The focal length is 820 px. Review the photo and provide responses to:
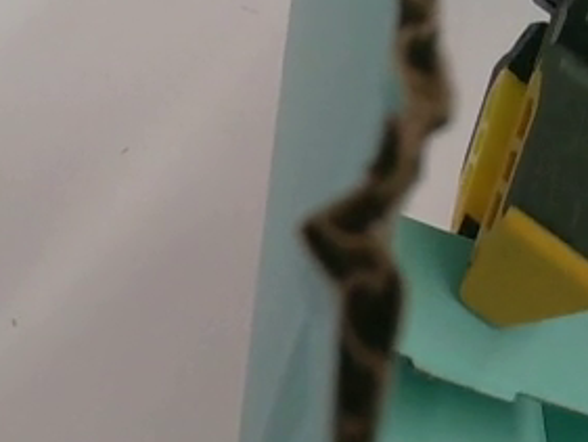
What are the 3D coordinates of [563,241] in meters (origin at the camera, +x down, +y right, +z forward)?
(0.006, 0.066, 0.207)

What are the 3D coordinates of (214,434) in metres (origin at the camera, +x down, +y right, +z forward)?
(0.094, -0.035, 0.355)

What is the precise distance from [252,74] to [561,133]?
35.6 cm

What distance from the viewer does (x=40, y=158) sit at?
1.552 ft

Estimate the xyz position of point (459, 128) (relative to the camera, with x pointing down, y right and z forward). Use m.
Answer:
(-0.053, 0.097, 0.502)

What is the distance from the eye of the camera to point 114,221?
44.2 centimetres

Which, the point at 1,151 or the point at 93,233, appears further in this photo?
the point at 1,151

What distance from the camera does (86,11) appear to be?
1.895 feet

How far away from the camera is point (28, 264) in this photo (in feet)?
1.372

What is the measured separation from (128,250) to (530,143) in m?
0.270

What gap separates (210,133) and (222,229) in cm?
7.8

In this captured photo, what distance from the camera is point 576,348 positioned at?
249mm

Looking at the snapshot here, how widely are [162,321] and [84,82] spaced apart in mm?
198

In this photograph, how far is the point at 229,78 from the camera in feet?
1.739

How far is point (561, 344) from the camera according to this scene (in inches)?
9.78

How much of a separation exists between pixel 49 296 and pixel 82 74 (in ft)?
0.596

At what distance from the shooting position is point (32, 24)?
564mm

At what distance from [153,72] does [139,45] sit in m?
0.033

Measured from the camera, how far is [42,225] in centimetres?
43.7
